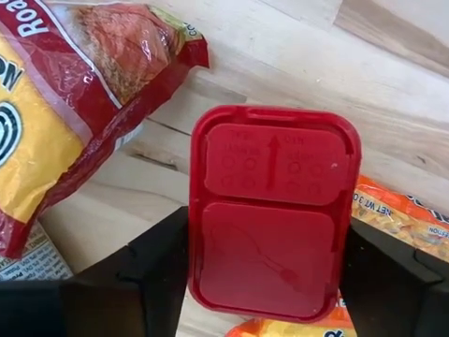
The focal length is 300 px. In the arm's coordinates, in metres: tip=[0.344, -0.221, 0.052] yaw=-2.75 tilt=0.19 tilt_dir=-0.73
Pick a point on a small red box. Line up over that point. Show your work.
Small red box: at (271, 220)
Spot straight below the gripper: (262, 221)
Error right in the image: about 0.002 m
Error up in the image: about 0.008 m
Image right, in the arm's axes = (cos(yaw), sin(yaw)) = (cos(-2.75), sin(-2.75)) = (-0.924, -0.382)
Image up, in the arm's axes = (-sin(yaw), cos(yaw)) = (0.382, -0.924)
Move = error right * image right + error up * image up = 0.002 * (-0.924, -0.382) + 0.008 * (0.382, -0.924) = (0.001, -0.008) m
New position = tip + move = (0.344, -0.221) + (0.001, -0.008) = (0.345, -0.229) m
Length of the move = sqrt(0.001^2 + (-0.008)^2) = 0.008 m
Already lined up (within 0.02 m)? 0.008 < 0.02, so yes
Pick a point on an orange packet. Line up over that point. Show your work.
Orange packet: at (440, 233)
Spot straight below the gripper: (262, 221)
Error right in the image: about 0.089 m
Error up in the image: about -0.020 m
Image right, in the arm's axes = (cos(yaw), sin(yaw)) = (cos(-2.75), sin(-2.75)) = (-0.924, -0.382)
Image up, in the arm's axes = (-sin(yaw), cos(yaw)) = (0.382, -0.924)
Move = error right * image right + error up * image up = 0.089 * (-0.924, -0.382) + (-0.020) * (0.382, -0.924) = (-0.090, -0.016) m
New position = tip + move = (0.344, -0.221) + (-0.090, -0.016) = (0.254, -0.237) m
Length of the move = sqrt((-0.090)^2 + (-0.016)^2) = 0.091 m
Already lined up (within 0.02 m)? 0.091 >= 0.02, so no
